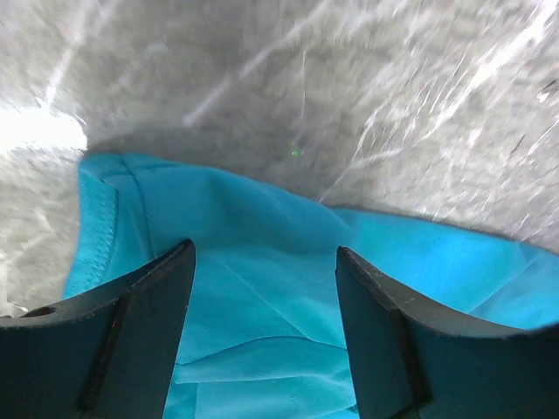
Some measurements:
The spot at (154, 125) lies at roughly 13 centimeters from the camera.
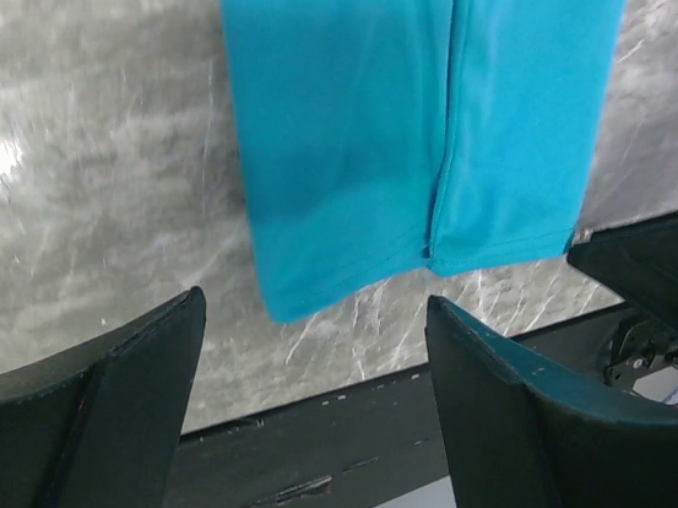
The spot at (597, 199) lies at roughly 31 centimeters from the camera.
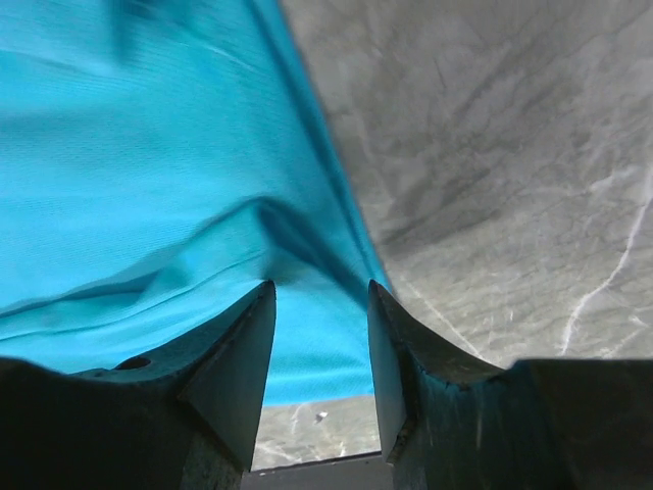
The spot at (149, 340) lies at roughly 20 centimeters from the camera.
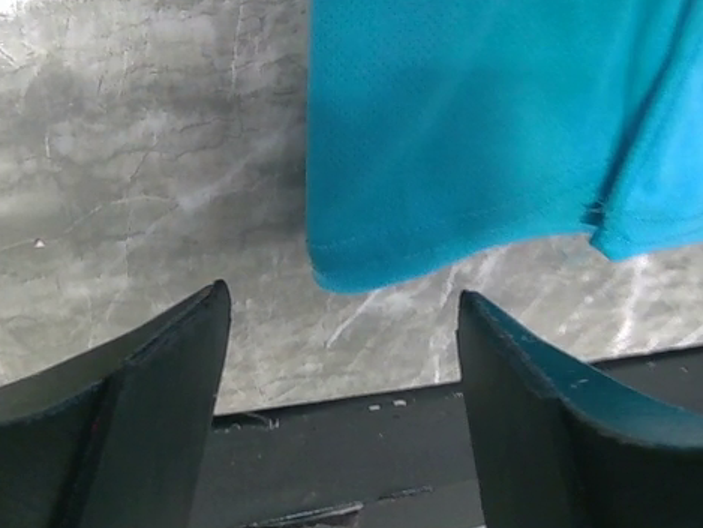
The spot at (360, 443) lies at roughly 25 centimeters from the camera.
